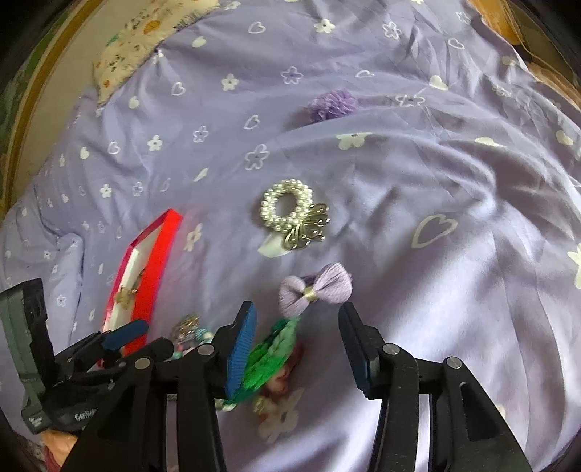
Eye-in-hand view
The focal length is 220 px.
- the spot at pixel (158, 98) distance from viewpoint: 39.4 centimeters
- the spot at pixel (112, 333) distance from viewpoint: 16.0 centimeters
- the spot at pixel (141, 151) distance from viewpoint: 44.7 centimeters
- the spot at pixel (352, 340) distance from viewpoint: 8.8 centimeters
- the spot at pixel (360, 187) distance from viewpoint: 18.8 centimeters
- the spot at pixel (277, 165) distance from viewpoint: 26.9 centimeters
